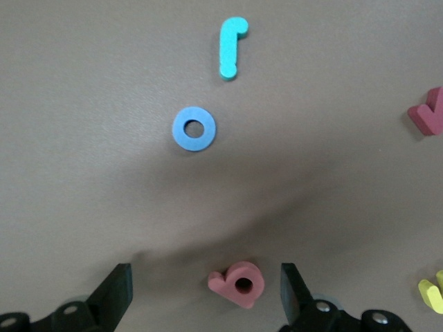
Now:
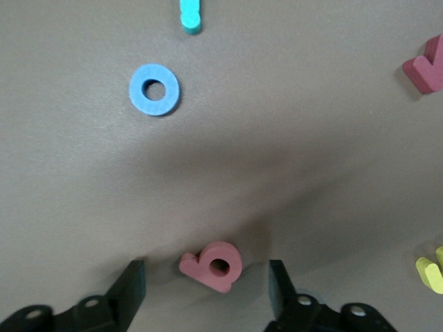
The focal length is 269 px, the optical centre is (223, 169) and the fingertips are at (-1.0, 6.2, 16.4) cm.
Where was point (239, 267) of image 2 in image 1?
[261, 285]
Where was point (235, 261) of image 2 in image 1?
[258, 280]
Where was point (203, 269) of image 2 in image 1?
[229, 287]
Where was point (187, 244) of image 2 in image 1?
[214, 263]
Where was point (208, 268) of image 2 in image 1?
[234, 286]
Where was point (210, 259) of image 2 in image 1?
[235, 278]
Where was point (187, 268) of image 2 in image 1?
[215, 285]
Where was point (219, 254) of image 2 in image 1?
[244, 273]
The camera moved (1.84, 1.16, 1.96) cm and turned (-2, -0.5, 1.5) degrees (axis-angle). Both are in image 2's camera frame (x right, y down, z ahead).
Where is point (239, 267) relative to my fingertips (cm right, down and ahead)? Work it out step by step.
Same point in image 1: (261, 285)
Lens distortion: small
Corrected for the turn = (261, 285) rotated by (2, 0.5, -1.5) degrees = (266, 273)
Disparity in x = 266 - 239 = 27 px
Pixels from centre = 266 - 223 = 43 px
Depth = (focal length · move right - pixels from centre · move ahead) / disparity = (269 · 1.84 - 43 · 1.96) / 27 = (494.96 - 84.28) / 27 = 410.68 / 27 = 15.2 cm
Right of the camera = (x - centre x) · depth / focal length = (239 - 223) · 15.2 / 269 = 0.9 cm
Down from the camera = (y - centre y) · depth / focal length = (267 - 169) · 15.2 / 269 = 5.5 cm
From the fingertips = (right, down, depth) - fingertips = (0.9, 5.5, 15.2) - (-1.0, 6.2, 16.4) = (1.9, -0.7, -1.2) cm
Would the fingertips close on that exact spot? yes
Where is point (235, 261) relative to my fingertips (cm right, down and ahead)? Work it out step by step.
Same point in image 1: (258, 280)
Lens distortion: small
Corrected for the turn = (258, 280) rotated by (2, 0.5, -1.5) degrees = (263, 268)
Disparity in x = 263 - 235 = 28 px
Pixels from centre = 263 - 223 = 40 px
Depth = (focal length · move right - pixels from centre · move ahead) / disparity = (269 · 1.84 - 40 · 1.96) / 28 = (494.96 - 78.4) / 28 = 416.56 / 28 = 14.9 cm
Right of the camera = (x - centre x) · depth / focal length = (235 - 223) · 14.9 / 269 = 0.7 cm
Down from the camera = (y - centre y) · depth / focal length = (261 - 169) · 14.9 / 269 = 5.1 cm
From the fingertips = (right, down, depth) - fingertips = (0.7, 5.1, 14.9) - (-1.0, 6.2, 16.4) = (1.7, -1.1, -1.5) cm
Would the fingertips close on that exact spot? maybe
